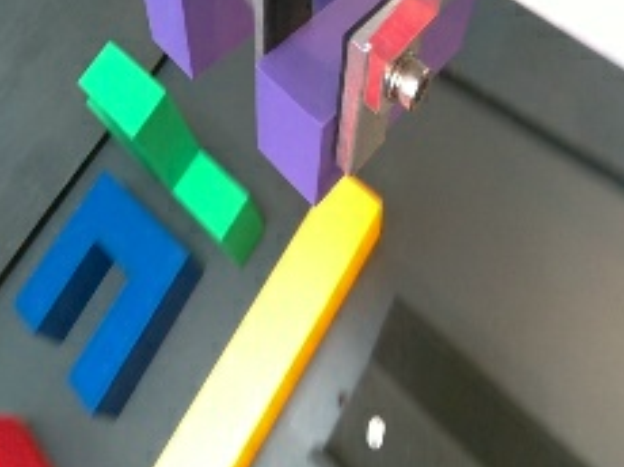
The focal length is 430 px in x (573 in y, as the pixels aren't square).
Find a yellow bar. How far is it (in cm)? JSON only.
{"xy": [215, 443], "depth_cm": 25.0}
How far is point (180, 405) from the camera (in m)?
0.30
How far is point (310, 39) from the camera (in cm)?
15.4
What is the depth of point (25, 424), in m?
0.31
